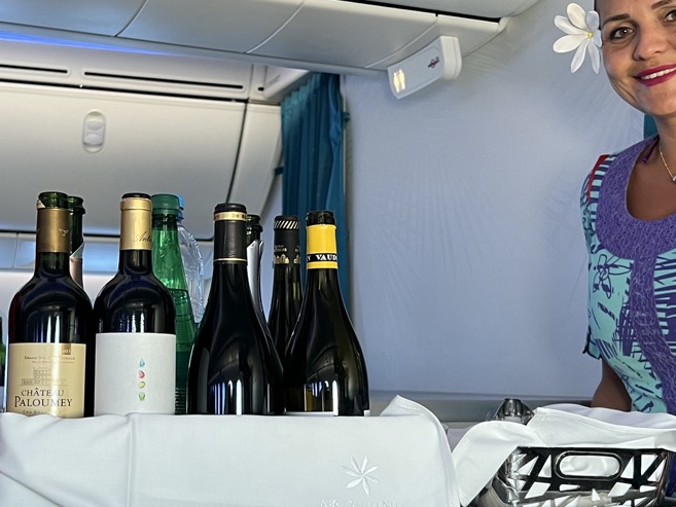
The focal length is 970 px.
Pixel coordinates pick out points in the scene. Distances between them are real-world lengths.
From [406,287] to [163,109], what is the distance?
4.13 ft

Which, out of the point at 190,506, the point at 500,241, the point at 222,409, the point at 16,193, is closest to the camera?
the point at 190,506

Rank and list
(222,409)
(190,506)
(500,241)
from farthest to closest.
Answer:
(500,241), (222,409), (190,506)

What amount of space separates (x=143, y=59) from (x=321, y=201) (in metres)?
0.84

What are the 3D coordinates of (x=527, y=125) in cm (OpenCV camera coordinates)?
(44, -30, 238)

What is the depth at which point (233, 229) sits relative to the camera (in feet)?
2.50

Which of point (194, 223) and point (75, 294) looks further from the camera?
point (194, 223)

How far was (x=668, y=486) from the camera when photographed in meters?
1.16

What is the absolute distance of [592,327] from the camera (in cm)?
133

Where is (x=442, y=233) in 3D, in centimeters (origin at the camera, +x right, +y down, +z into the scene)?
(28, -5, 271)

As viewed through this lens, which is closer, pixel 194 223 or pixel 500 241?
pixel 500 241

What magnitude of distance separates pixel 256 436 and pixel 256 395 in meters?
0.17

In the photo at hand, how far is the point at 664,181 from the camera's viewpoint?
4.22ft

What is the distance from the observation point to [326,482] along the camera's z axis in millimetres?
643

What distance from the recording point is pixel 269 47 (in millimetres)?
2515

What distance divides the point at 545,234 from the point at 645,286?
1091 millimetres

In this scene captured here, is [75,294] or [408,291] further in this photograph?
[408,291]

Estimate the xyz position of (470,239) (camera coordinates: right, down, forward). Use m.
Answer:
(0.34, -0.04, 2.58)

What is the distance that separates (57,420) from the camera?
24.0 inches

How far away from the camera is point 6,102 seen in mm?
3358

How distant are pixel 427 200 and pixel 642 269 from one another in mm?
1600

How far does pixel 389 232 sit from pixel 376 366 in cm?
44

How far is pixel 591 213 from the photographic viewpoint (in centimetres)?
137
